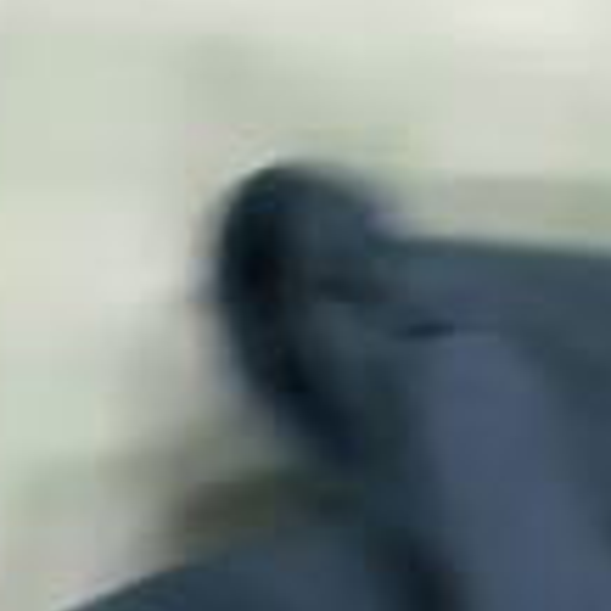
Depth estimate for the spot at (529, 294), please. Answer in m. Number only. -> 0.349
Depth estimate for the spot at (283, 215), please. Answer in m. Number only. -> 0.344
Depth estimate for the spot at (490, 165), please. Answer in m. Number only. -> 0.359
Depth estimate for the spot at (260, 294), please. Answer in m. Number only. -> 0.344
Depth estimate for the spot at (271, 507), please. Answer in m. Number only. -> 0.344
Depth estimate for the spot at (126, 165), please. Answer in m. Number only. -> 0.339
